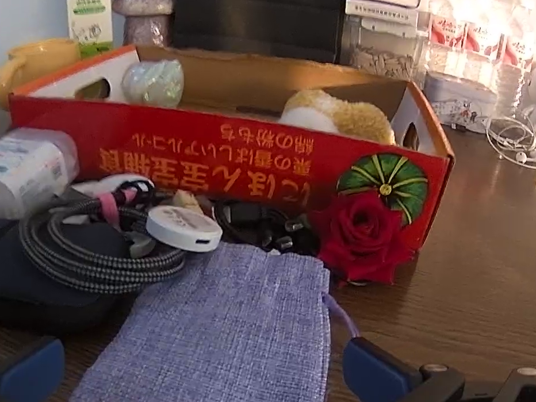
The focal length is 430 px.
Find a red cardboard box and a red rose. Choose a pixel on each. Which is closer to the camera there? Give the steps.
Red cardboard box: at (224, 142), depth ≈ 26.6 cm
Red rose: at (358, 230), depth ≈ 22.5 cm
Comparison: 22.5 < 26.6
Closer to the camera: red rose
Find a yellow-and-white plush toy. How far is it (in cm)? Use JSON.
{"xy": [310, 108], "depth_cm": 33.5}
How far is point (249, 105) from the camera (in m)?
0.47
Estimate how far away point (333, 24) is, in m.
0.52
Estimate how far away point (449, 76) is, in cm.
51.4
